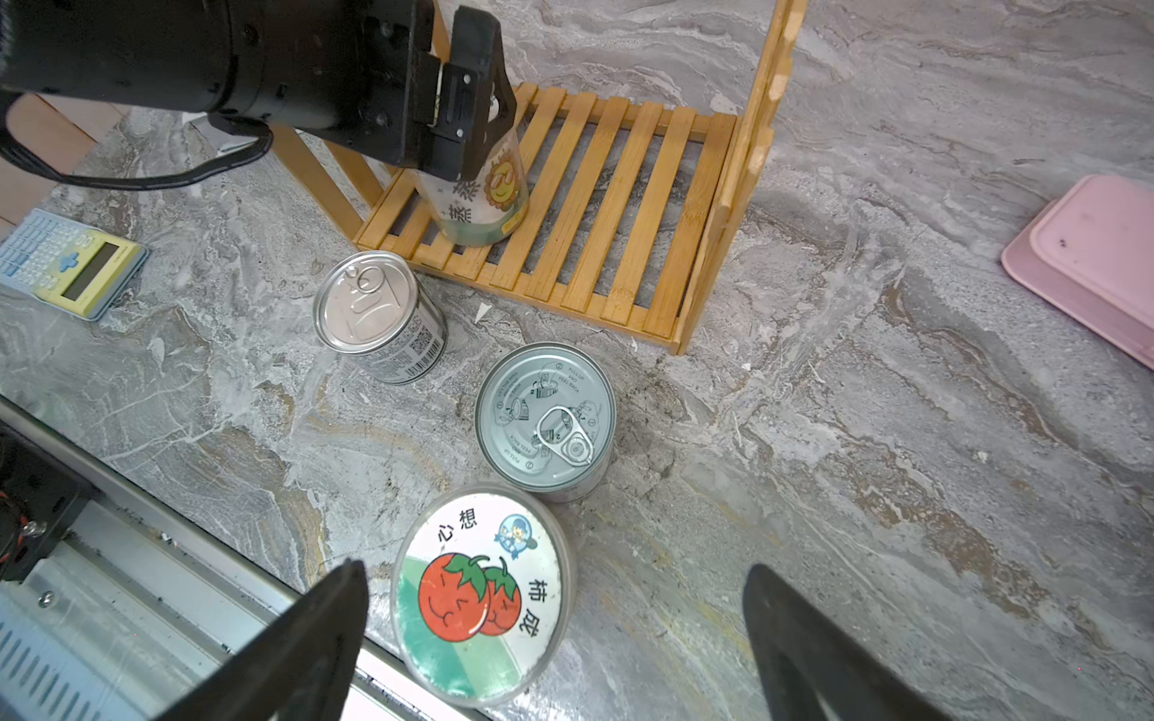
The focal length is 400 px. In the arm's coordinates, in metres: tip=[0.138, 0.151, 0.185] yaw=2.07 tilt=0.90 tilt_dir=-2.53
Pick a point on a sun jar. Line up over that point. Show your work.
Sun jar: at (481, 200)
Where the gripper would land: (595, 564)
Offset right in the image ≈ -0.071 m
Offset up in the image ≈ 0.220 m
Image right, in the arm's axes = (cos(yaw), sin(yaw)) = (cos(2.07), sin(2.07)) = (-0.479, 0.878)
Image up, in the arm's axes = (-sin(yaw), cos(yaw)) = (-0.878, -0.479)
Move = offset right × image right + offset up × image up = -0.071 × (-0.479, 0.878) + 0.220 × (-0.878, -0.479) = (-0.159, -0.168) m
Goal = tip + move = (0.138, 0.151) + (-0.159, -0.168) = (-0.021, -0.017) m
Length of the move = √((-0.159)² + (-0.168)²) = 0.231 m
Already lined up (within 0.02 m)? 0.231 ≥ 0.02, so no
